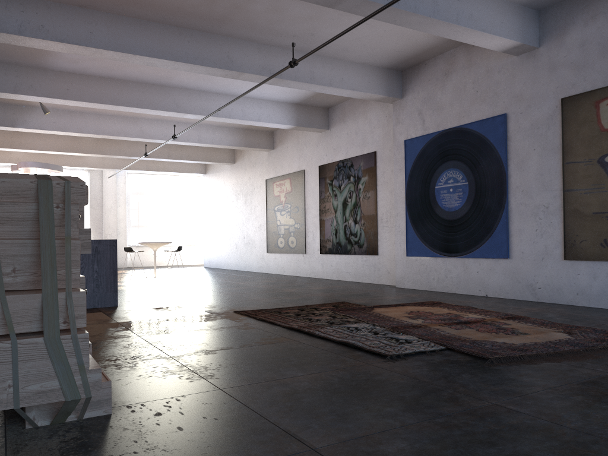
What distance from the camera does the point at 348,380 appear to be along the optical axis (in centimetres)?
331

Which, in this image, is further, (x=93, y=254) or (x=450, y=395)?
(x=93, y=254)

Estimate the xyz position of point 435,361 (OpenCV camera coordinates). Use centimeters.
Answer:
(79, 88, 379)

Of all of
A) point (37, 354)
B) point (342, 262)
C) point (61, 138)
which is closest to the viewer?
point (37, 354)

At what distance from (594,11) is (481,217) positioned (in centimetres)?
307

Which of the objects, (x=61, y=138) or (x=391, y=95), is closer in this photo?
(x=391, y=95)

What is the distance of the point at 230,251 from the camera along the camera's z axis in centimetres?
1759

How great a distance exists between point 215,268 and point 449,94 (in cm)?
1229

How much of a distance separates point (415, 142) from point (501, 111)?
74.2 inches

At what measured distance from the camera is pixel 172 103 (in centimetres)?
1030

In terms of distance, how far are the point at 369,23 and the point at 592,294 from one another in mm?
4726

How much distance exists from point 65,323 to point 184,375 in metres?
1.17

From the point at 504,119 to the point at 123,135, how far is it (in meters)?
8.98

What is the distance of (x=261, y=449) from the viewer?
2.23m

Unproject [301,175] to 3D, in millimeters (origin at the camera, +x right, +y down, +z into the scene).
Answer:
(-621, -1622, 13317)

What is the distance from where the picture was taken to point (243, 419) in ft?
8.56

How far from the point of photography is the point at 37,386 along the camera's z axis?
92.6 inches

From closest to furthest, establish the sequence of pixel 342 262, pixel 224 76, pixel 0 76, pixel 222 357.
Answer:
pixel 222 357 < pixel 224 76 < pixel 0 76 < pixel 342 262

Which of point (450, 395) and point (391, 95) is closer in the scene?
point (450, 395)

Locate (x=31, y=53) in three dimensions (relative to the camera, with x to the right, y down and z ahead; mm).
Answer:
(-4705, -2974, 8392)

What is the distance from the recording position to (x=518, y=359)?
12.5 feet

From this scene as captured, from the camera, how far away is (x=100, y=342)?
4757mm

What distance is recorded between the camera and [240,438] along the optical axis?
236 centimetres
